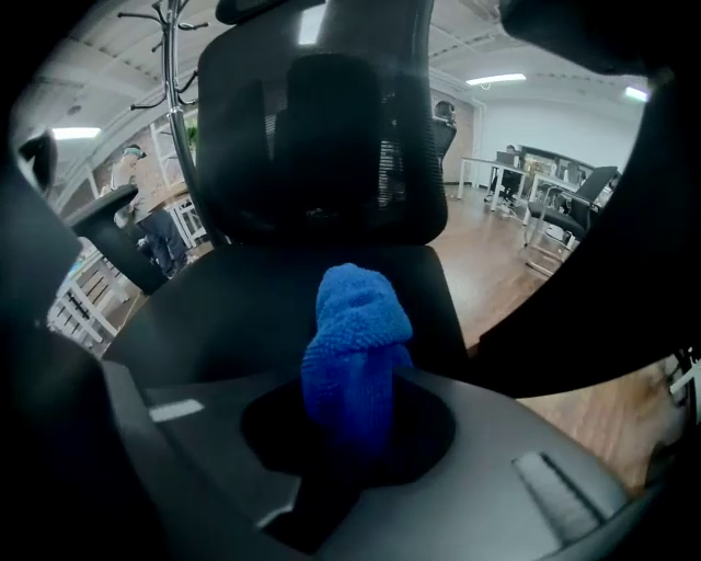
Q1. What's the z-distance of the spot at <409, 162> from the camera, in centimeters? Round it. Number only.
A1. 18

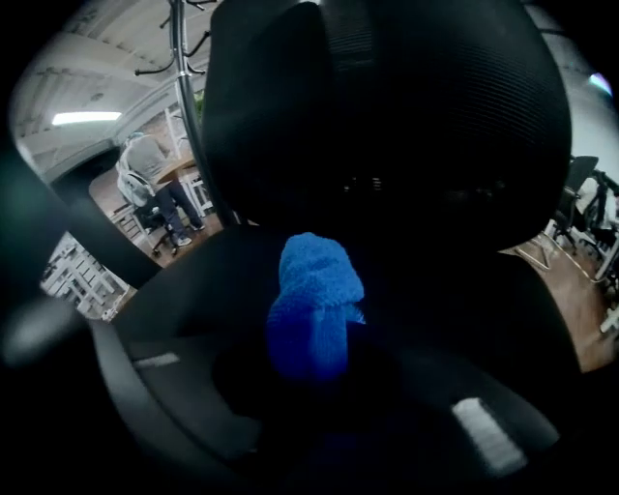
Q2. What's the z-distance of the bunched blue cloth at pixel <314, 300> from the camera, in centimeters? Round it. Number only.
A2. 7

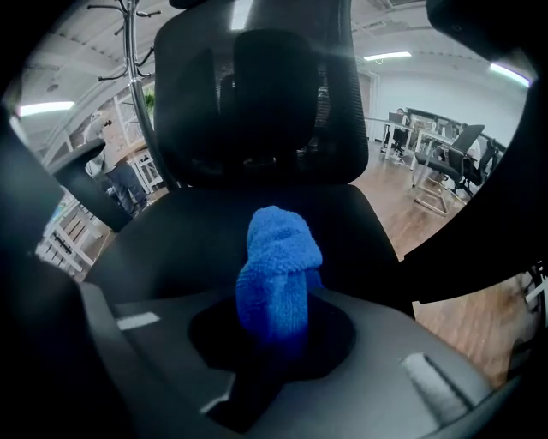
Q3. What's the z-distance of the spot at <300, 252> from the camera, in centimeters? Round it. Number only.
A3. 7

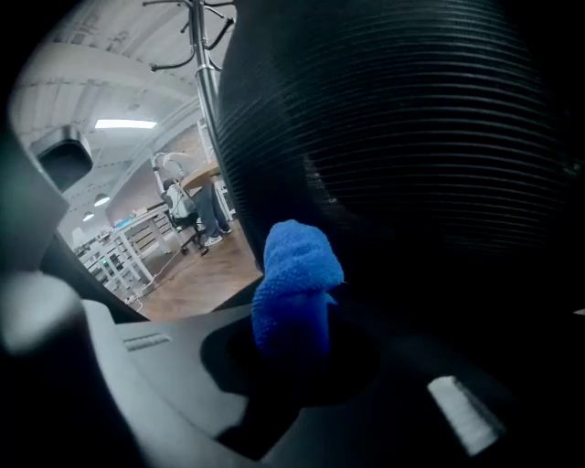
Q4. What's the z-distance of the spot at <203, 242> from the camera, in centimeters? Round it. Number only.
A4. 173

